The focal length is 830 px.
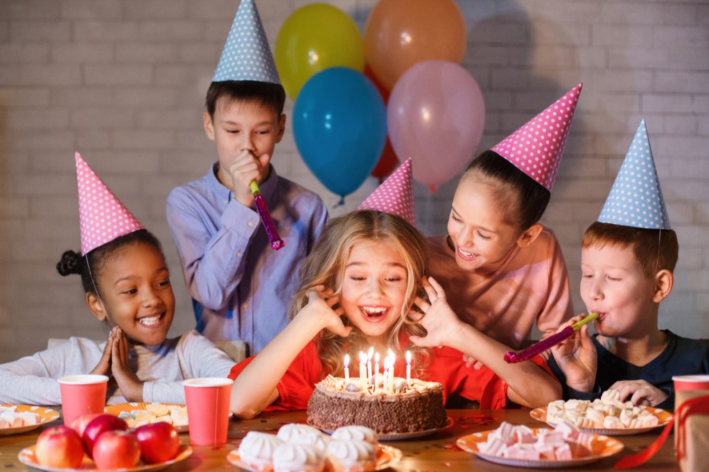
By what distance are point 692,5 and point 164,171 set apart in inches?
101

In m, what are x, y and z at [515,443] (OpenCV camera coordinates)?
(0.27, 0.35, 1.40)

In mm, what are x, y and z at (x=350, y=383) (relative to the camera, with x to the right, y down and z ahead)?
(-8, 297, 1667)

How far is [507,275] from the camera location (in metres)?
2.29

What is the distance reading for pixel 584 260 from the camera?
2.11 meters

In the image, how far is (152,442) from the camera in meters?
1.33

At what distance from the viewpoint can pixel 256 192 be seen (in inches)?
93.6

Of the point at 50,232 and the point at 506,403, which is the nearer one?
the point at 506,403

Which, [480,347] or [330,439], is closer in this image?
[330,439]

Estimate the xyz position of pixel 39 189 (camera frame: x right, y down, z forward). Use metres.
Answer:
(-1.47, -0.22, 3.87)

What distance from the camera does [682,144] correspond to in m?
3.90

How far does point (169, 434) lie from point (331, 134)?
1.74m

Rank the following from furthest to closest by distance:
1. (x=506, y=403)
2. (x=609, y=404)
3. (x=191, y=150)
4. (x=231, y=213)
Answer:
(x=191, y=150), (x=231, y=213), (x=506, y=403), (x=609, y=404)

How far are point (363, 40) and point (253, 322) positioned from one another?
1358mm

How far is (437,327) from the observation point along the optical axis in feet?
6.57

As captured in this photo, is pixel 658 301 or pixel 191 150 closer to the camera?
pixel 658 301

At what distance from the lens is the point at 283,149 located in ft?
12.5

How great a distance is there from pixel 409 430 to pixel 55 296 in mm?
2747

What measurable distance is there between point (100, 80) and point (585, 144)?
2279 millimetres

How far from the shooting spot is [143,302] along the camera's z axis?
7.37 feet

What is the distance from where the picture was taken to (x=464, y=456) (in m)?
1.45

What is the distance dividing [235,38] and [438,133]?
849 mm

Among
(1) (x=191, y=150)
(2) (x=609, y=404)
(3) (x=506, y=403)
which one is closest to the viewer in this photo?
(2) (x=609, y=404)
